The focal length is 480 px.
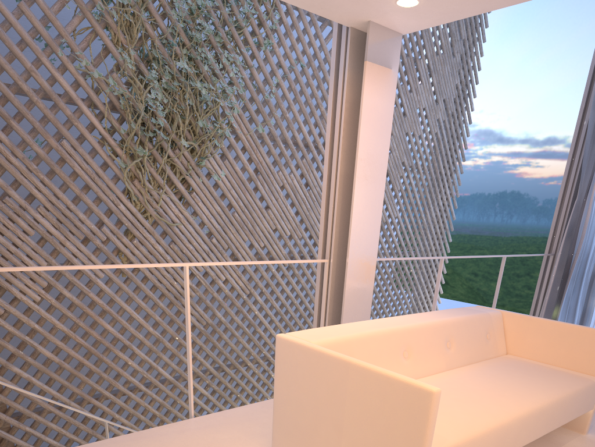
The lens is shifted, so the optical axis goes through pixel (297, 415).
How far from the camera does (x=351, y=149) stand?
1611 millimetres

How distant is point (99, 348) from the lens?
13.8 ft

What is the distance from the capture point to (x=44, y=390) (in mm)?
2597

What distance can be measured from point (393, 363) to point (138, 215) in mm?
1994

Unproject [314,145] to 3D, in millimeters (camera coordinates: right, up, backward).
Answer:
(121, 1976, -3502)

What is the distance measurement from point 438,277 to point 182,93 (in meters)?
1.78

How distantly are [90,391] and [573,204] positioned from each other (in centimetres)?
303

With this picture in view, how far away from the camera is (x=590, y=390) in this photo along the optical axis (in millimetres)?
1488

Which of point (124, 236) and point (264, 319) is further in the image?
point (264, 319)

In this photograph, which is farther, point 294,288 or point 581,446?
point 294,288

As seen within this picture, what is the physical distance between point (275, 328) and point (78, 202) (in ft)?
5.56

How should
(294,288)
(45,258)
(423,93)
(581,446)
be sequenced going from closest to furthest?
(581,446)
(45,258)
(294,288)
(423,93)

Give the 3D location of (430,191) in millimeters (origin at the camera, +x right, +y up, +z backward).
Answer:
(1307, 2209, -4704)

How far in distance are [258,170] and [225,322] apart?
102cm

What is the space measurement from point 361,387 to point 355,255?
810 mm

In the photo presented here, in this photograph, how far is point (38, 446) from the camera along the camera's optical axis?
272 centimetres

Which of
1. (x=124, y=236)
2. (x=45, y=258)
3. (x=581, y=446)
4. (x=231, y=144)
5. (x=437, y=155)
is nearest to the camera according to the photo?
(x=581, y=446)

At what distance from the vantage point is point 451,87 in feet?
14.5

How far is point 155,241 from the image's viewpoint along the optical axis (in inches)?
110

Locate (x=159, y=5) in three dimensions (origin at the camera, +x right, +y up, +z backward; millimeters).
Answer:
(-699, 2075, -2421)

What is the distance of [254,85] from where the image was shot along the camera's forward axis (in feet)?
9.88

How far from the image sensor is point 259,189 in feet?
10.5

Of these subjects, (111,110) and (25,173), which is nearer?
(25,173)
